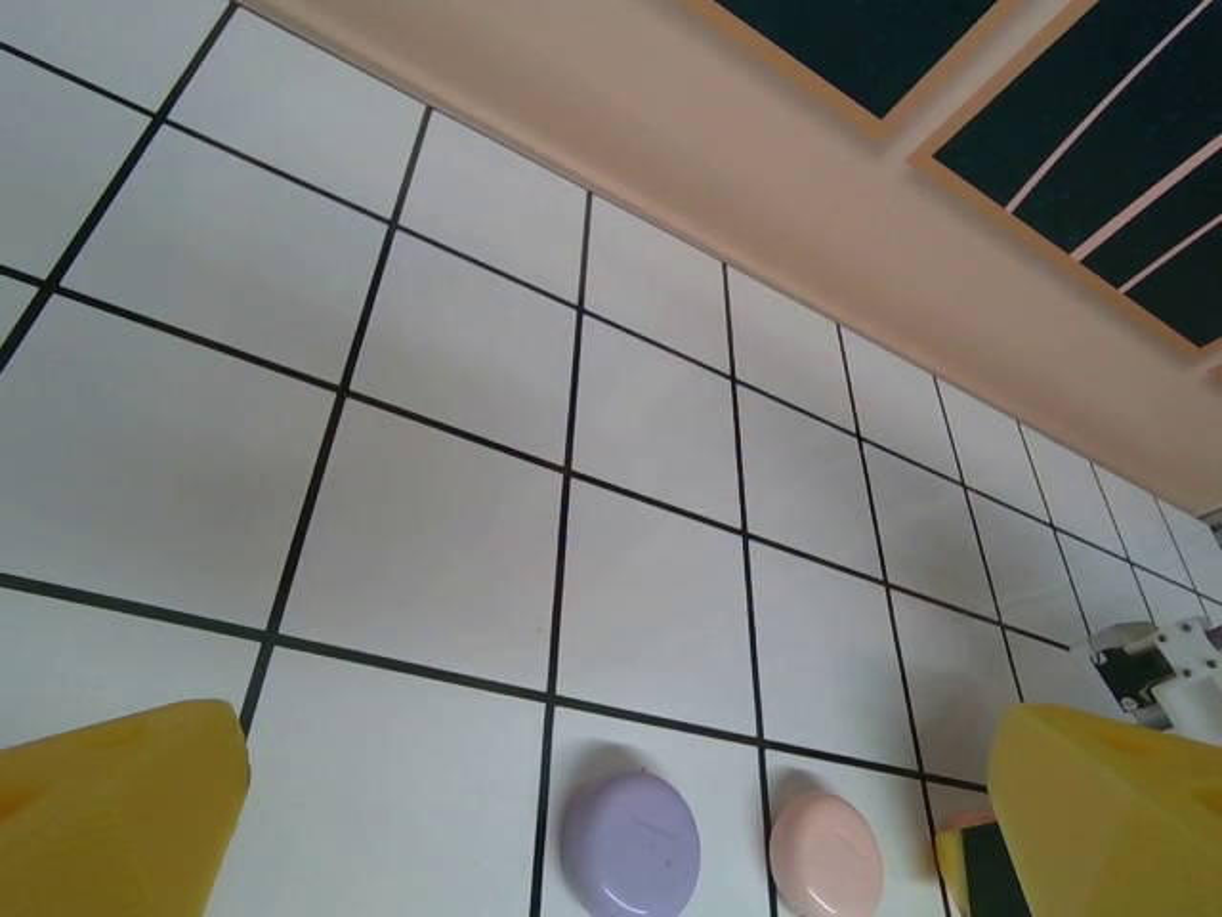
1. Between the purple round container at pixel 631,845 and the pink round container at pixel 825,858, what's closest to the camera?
purple round container
